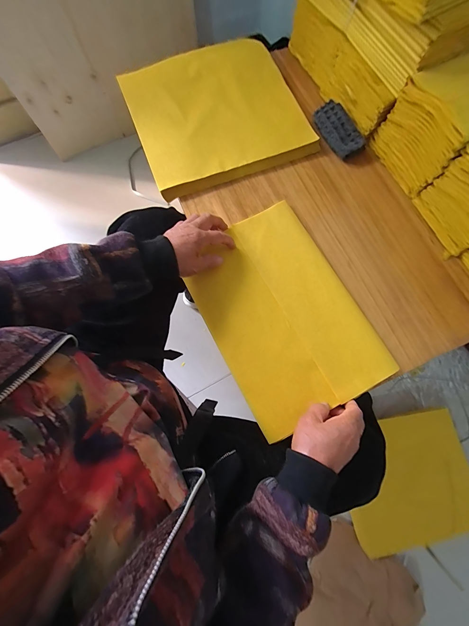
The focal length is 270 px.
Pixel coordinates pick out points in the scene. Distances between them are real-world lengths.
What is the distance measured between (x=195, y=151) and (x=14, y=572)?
0.53 m

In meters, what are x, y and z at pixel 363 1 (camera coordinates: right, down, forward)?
(0.196, -0.474, 0.407)

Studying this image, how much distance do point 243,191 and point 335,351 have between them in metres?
0.31

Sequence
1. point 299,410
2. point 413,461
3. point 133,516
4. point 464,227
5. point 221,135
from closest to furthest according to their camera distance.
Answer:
1. point 133,516
2. point 299,410
3. point 464,227
4. point 221,135
5. point 413,461

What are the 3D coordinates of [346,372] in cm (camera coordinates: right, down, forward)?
(16.1, 8.6, 38.7)

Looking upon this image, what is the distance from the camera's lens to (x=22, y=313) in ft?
0.93

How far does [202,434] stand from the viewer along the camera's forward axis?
15.69 inches

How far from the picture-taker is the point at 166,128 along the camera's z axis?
46.8 cm

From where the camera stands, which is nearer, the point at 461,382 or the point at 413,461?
the point at 413,461

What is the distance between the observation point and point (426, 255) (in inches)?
17.44

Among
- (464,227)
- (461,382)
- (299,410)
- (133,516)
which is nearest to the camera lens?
(133,516)

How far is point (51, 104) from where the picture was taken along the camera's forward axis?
833mm

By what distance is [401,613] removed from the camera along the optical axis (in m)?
0.66

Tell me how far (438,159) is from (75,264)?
523 millimetres

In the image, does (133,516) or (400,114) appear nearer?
(133,516)

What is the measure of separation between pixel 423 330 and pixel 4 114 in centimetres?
138.4

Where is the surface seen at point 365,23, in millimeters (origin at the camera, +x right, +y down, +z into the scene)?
(208, -462, 427)

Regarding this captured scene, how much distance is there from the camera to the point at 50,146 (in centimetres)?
96.0

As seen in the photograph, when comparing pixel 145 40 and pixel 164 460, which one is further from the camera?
pixel 145 40

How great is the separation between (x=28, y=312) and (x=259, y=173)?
0.41 metres

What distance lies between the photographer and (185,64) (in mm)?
509

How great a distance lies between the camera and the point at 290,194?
1.539 ft

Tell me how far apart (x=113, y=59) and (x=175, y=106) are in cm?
68.9
